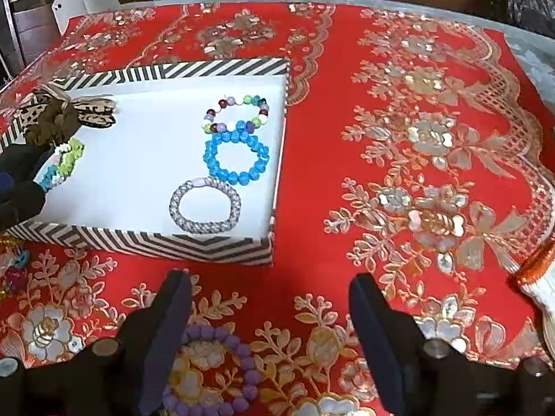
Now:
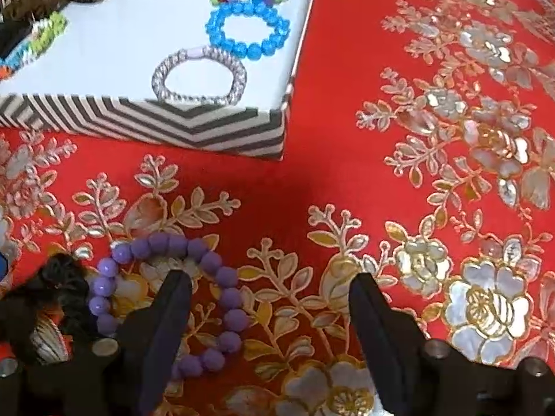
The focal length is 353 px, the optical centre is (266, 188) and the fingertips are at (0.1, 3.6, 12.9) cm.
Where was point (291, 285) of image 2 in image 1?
[287, 350]
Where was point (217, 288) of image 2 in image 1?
[237, 358]
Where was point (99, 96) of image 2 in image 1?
[137, 232]
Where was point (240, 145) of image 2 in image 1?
[242, 259]
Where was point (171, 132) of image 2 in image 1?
[192, 253]
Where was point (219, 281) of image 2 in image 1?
[238, 353]
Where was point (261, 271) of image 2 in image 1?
[266, 344]
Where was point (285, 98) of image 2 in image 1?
[270, 227]
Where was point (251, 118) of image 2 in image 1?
[249, 244]
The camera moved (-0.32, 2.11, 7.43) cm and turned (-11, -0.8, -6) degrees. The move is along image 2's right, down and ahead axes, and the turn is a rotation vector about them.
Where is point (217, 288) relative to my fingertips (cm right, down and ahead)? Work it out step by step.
In image 1: (237, 358)
Lens distortion: too large to triangulate
Depth by eye ≈ 14.4 cm
Right of the camera ≈ -2.1 cm
Down from the camera ≈ 4.2 cm
Offset = (right, down, depth) - fingertips = (-2.1, 4.2, 14.4) - (0.1, 3.6, 12.9) = (-2.2, 0.6, 1.5) cm
Between the fingers? maybe
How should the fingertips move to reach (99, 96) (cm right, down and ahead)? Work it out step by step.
In image 1: (137, 232)
Lens distortion: too large to triangulate
Depth by eye ≈ 15.2 cm
Right of the camera ≈ -8.0 cm
Down from the camera ≈ -4.4 cm
Offset = (right, down, depth) - fingertips = (-8.0, -4.4, 15.2) - (0.1, 3.6, 12.9) = (-8.1, -8.0, 2.3) cm
Between the fingers? no
